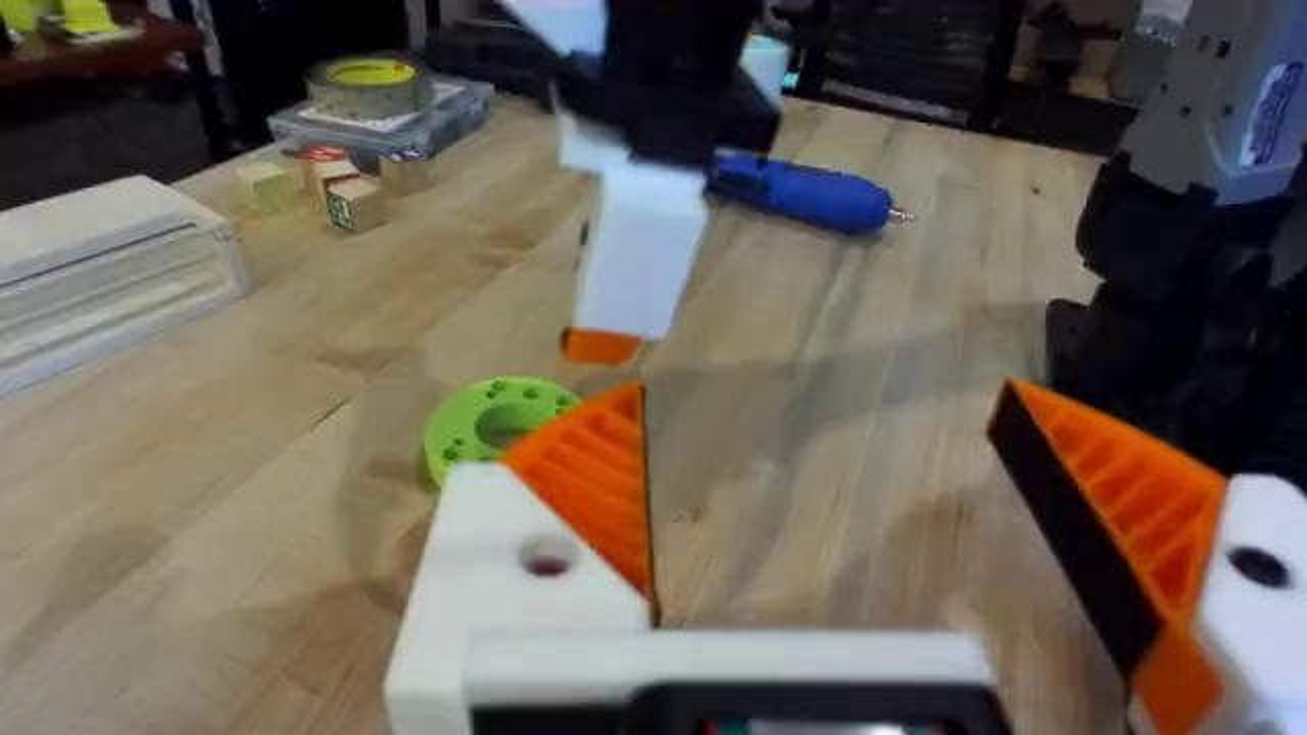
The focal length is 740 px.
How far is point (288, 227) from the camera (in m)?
0.58
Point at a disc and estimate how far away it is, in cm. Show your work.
Position in the image: (497, 425)
Edge pixels: (423, 451), (558, 384)
Apparent size = √((558 - 423)² + (451 - 384)²) = 151 px
True size ≈ 8.3 cm
Depth = focal length × true size / apparent size = 740 × 8.3 / 151 = 40.7 cm
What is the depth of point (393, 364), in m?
0.45
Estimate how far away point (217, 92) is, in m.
2.50
